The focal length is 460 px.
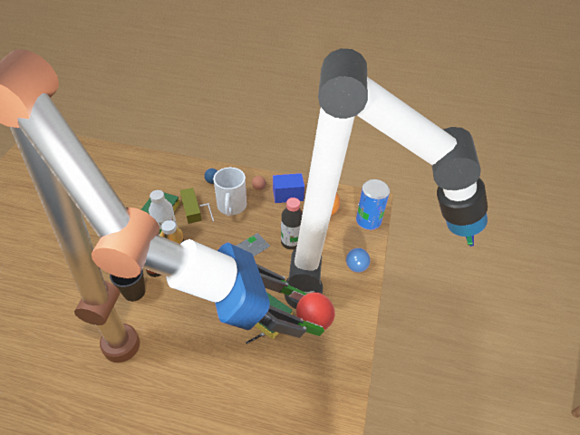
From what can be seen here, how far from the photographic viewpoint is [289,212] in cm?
104.0

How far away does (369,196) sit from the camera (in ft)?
3.559

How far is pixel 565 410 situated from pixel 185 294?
149.3 centimetres

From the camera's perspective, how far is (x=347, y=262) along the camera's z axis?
1.061 metres

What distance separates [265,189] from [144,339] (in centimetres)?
50.6

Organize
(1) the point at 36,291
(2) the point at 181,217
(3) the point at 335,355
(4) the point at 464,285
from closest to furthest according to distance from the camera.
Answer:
(3) the point at 335,355 < (1) the point at 36,291 < (2) the point at 181,217 < (4) the point at 464,285

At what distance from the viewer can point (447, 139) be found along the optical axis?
0.658 meters

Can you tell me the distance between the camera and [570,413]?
1.661m

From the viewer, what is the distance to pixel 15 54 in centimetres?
46.9

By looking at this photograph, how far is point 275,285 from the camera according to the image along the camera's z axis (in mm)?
692

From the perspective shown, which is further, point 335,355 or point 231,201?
point 231,201

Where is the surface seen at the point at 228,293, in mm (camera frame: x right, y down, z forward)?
(-78, 97, 585)

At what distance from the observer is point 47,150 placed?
1.557 feet

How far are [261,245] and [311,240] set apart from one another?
301 mm

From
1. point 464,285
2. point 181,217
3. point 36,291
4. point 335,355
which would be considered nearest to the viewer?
point 335,355

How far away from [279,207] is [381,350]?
89.5 cm

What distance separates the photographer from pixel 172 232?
101.6cm

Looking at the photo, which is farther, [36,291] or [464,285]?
[464,285]

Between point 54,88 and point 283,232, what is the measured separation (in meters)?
0.663

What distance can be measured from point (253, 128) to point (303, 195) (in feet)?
5.223

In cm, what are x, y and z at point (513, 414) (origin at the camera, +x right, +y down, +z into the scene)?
(80.9, 71.3, 165.3)

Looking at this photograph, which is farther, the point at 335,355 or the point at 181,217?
the point at 181,217

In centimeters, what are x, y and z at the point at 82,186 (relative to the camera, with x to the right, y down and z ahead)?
(-22.1, -3.3, 48.6)
